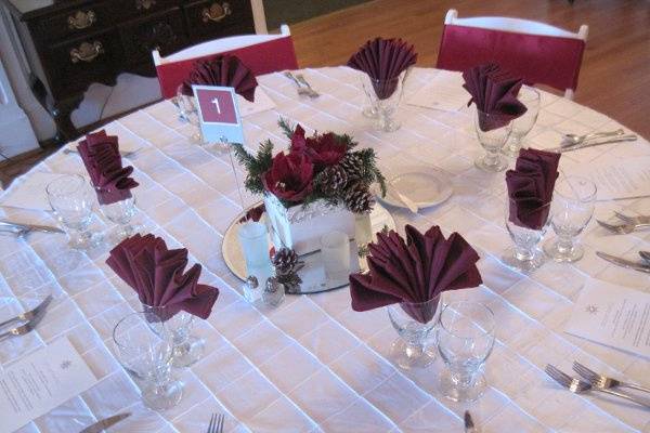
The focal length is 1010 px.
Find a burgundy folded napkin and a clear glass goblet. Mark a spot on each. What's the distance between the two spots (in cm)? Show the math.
Burgundy folded napkin: at (414, 271), depth: about 163.8 cm
Clear glass goblet: at (465, 349), depth: about 165.5 cm
Gap across the image: about 15.4 cm
Depth gap = 165.5 - 163.8 = 1.7 cm
Straight-line distance = sqrt(gap across the image^2 + depth gap^2) = sqrt(15.4^2 + 1.7^2) = 15.5 cm
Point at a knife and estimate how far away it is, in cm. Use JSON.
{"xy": [594, 144], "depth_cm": 214.8}
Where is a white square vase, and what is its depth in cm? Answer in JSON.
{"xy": [304, 224], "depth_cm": 188.1}
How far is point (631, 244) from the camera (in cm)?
188.0
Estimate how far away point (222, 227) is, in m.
2.04
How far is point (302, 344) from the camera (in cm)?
176.1
